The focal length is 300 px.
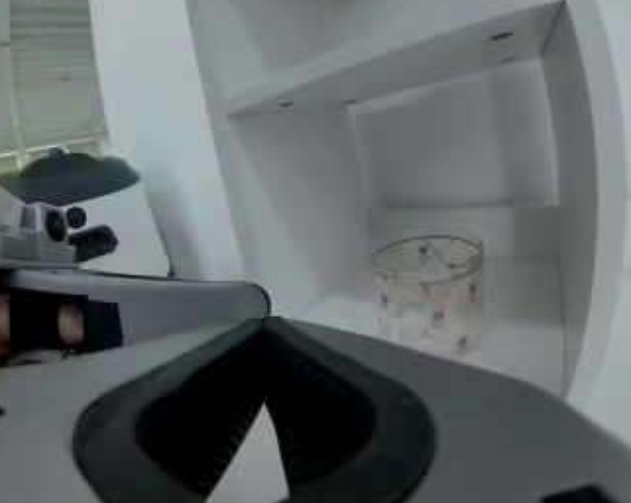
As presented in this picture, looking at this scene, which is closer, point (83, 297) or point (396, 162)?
point (83, 297)

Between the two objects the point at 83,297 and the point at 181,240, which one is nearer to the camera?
the point at 83,297

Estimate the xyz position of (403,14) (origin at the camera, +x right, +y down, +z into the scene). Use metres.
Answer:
(0.128, -0.296, 0.304)

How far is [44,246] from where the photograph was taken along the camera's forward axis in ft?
0.36

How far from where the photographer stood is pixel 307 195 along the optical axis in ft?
1.13

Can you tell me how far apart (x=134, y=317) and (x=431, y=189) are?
15.92 inches

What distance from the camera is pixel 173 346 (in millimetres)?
85

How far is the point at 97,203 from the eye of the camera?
2.038 feet

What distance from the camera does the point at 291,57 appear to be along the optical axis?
0.999 feet

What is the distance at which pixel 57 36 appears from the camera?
5.032ft

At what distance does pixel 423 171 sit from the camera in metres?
0.41

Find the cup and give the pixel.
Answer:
(427, 287)

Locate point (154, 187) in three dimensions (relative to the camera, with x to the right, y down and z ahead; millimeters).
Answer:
(-604, -222, 991)

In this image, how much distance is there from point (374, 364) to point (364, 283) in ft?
1.05

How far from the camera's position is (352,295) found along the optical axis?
38.2 centimetres

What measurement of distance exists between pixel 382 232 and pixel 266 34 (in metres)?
0.33

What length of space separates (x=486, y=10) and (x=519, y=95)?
0.836 ft

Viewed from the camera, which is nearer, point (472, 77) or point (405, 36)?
point (405, 36)
